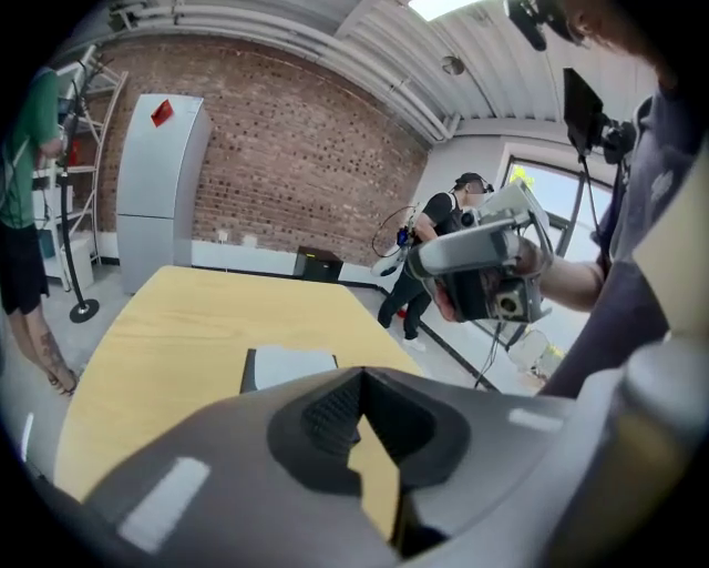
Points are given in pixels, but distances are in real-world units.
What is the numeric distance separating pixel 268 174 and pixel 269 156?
174 mm

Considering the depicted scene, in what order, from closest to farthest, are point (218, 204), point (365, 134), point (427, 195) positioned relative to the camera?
1. point (218, 204)
2. point (365, 134)
3. point (427, 195)

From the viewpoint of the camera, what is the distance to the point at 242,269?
1.628 meters

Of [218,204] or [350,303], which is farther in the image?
[218,204]

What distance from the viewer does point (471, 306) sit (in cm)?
15.4

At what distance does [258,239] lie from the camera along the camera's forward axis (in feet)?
5.226

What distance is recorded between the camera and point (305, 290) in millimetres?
498

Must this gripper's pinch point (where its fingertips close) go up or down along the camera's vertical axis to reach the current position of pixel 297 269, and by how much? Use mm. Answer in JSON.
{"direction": "up", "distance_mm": 220}

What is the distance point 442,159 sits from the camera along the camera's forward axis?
1871 mm

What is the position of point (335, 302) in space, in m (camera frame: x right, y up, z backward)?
(-0.072, -0.055, -0.493)

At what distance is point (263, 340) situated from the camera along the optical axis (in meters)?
0.264

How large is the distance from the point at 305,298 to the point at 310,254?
131.5cm

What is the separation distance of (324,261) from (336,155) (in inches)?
46.05

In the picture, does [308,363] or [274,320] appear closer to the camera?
[308,363]

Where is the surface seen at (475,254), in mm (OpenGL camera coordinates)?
(79, 20, -99)

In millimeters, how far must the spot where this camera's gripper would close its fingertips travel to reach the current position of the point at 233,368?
216

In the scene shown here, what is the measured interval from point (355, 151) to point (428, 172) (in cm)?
115.8

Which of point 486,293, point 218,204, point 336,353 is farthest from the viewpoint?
point 218,204

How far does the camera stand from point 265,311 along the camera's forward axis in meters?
0.336

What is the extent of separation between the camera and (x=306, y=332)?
328 millimetres

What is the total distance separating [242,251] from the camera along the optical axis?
1550 millimetres

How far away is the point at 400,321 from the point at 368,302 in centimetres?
49.3

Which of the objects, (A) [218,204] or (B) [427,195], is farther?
(B) [427,195]

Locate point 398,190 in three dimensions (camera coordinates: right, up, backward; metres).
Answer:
(0.540, 1.298, -2.104)

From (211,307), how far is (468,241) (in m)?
0.414

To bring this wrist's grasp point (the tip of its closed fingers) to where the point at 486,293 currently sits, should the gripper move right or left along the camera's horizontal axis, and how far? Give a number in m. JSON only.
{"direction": "right", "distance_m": 0.123}

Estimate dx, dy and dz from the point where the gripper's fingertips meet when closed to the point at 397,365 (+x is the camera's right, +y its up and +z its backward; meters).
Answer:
(0.072, -0.119, -0.218)
